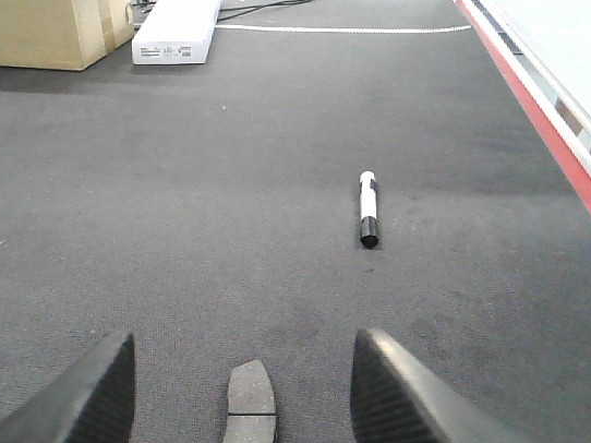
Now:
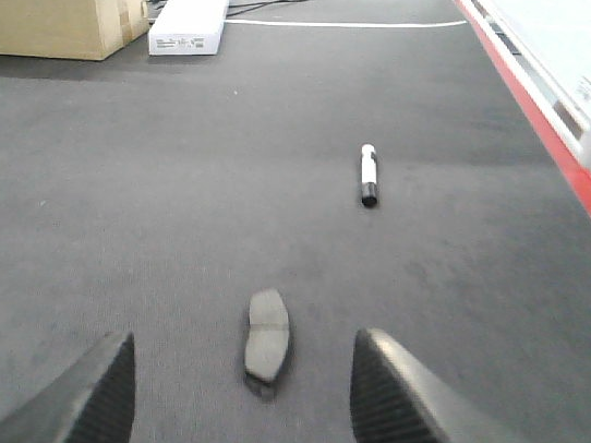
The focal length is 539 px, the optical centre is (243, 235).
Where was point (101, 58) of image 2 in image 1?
[81, 68]
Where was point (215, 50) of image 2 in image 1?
[203, 59]
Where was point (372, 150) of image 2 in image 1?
[372, 177]
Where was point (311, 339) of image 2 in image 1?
[301, 426]
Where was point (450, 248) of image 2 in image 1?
[463, 301]
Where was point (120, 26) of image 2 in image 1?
[102, 33]
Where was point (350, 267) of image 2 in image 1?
[348, 327]
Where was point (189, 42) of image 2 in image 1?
[175, 50]
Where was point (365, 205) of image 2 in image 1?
[365, 245]
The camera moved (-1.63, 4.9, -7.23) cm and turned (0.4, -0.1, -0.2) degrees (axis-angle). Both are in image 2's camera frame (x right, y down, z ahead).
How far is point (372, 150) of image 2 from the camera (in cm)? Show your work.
In image 1: (372, 177)
Lens distortion: small
Corrected for the turn = (372, 177) rotated by (-0.4, 0.1, 0.2) degrees = (373, 181)
Disparity in y = 181 - 150 = 31 px
Pixels from centre = 181 - 235 = -54 px
Depth = (focal length * move down - pixels from centre * move ahead) / disparity = (539 * 4.9 - (-54) * (-7.23)) / 31 = (2641.1 - 390.42) / 31 = 2250.68 / 31 = 72.6 cm
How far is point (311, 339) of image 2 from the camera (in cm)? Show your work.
In image 1: (301, 426)
Lens distortion: small
Corrected for the turn = (301, 426) rotated by (-0.4, 0.1, 0.2) degrees = (301, 430)
Disparity in y = 430 - 339 = 91 px
Pixels from centre = 430 - 235 = 195 px
Depth = (focal length * move down - pixels from centre * move ahead) / disparity = (539 * 4.9 - 195 * (-7.23)) / 91 = (2641.1 - (-1409.85)) / 91 = 4050.95 / 91 = 44.5 cm
